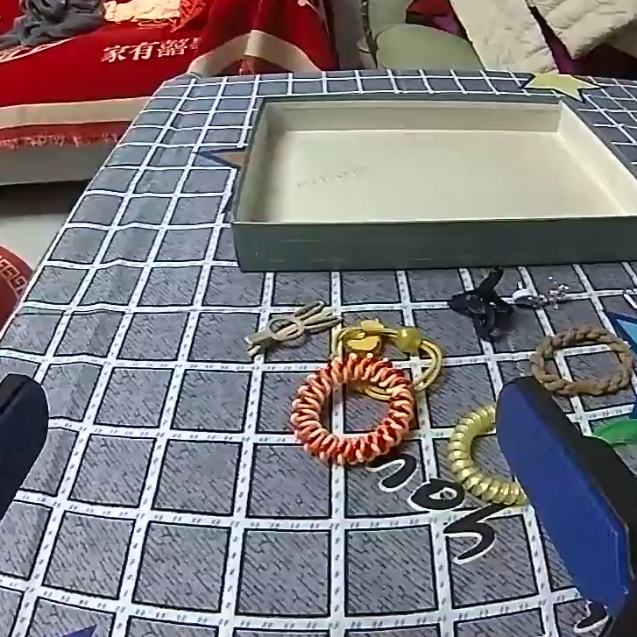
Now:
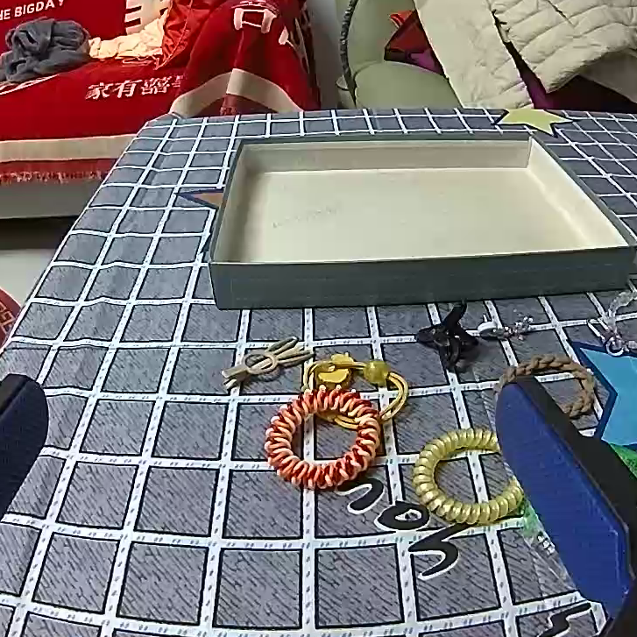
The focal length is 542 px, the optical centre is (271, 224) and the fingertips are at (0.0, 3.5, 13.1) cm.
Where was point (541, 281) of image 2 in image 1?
[576, 249]
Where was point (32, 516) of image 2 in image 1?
[43, 493]
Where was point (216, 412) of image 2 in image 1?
[239, 381]
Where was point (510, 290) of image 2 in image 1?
[544, 257]
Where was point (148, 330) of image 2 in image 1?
[167, 294]
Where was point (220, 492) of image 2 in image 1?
[243, 468]
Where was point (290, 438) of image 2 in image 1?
[318, 410]
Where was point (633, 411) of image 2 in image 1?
out of view
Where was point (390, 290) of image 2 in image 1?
[420, 253]
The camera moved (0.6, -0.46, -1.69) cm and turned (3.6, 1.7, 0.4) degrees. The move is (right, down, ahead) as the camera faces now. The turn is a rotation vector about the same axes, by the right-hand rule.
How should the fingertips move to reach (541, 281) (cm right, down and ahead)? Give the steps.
In image 1: (576, 249)
Lens distortion: too large to triangulate
Estimated depth ≈ 32.2 cm
Right of the camera ≈ 17.7 cm
Down from the camera ≈ 3.7 cm
From the fingertips = (right, down, depth) - fingertips = (17.7, 3.7, 32.2) - (0.0, 3.5, 13.1) = (17.7, 0.2, 19.1) cm
Would closing now pinch that exact spot? no
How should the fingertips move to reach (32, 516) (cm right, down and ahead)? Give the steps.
In image 1: (43, 493)
Lens distortion: too large to triangulate
Estimated depth ≈ 20.8 cm
Right of the camera ≈ -11.1 cm
Down from the camera ≈ 13.6 cm
From the fingertips = (right, down, depth) - fingertips = (-11.1, 13.6, 20.8) - (0.0, 3.5, 13.1) = (-11.1, 10.1, 7.7) cm
Would closing now pinch that exact spot? no
